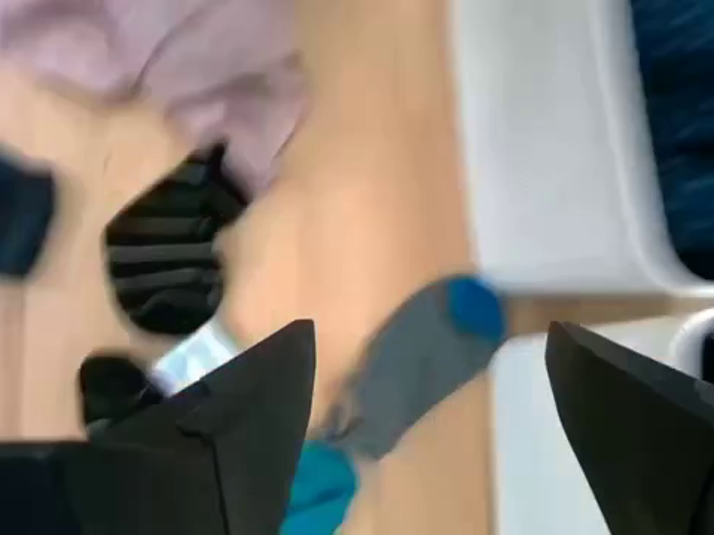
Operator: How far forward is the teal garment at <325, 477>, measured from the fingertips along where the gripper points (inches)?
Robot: 6.9 inches
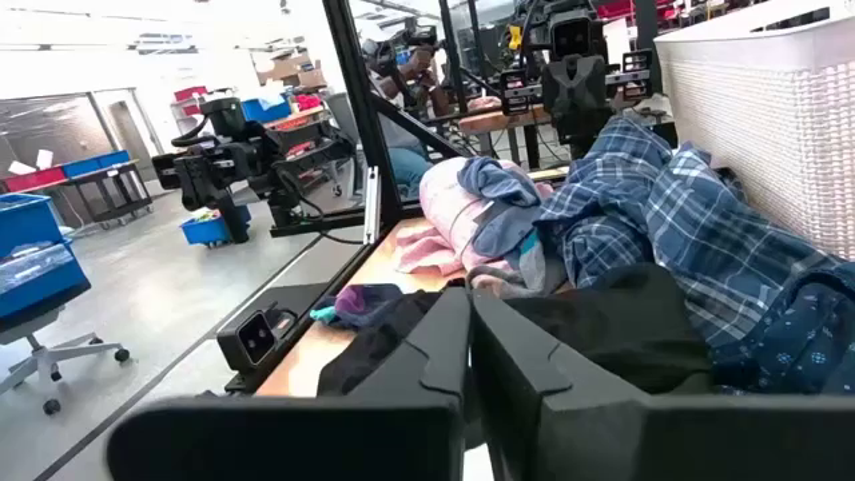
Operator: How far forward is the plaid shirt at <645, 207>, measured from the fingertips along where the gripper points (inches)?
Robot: 11.2 inches
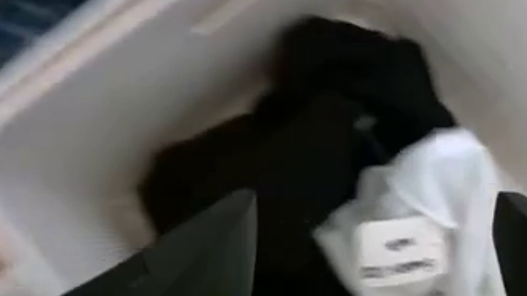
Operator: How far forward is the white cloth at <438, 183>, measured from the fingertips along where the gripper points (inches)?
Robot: 6.1 inches
